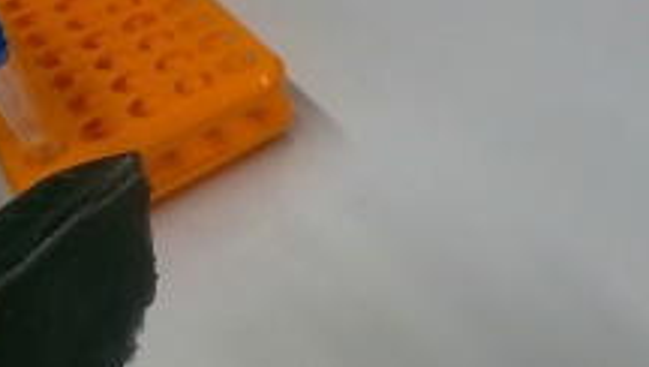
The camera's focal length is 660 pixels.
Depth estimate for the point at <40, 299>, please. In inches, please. Depth: 2.7 in.
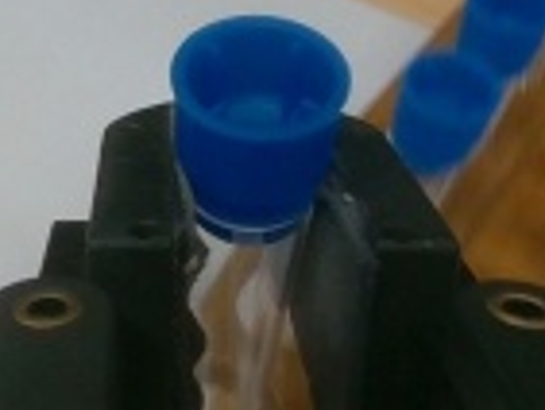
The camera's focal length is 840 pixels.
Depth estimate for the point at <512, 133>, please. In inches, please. Depth: 7.7 in.
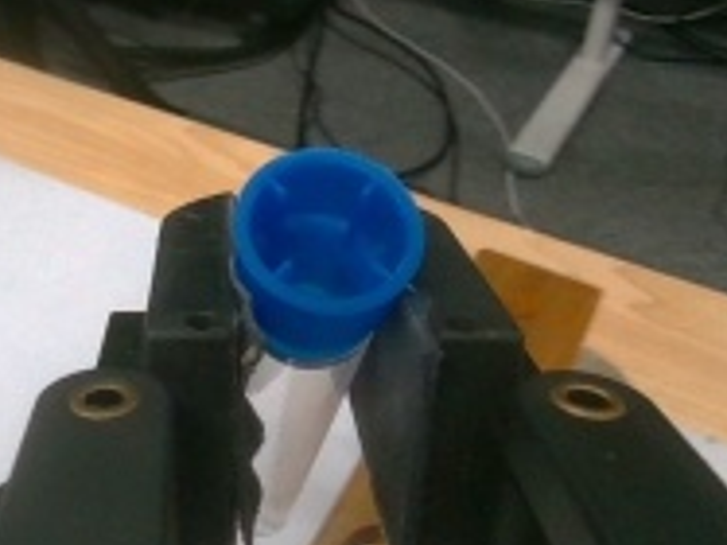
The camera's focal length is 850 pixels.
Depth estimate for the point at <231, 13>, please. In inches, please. Depth: 62.0 in.
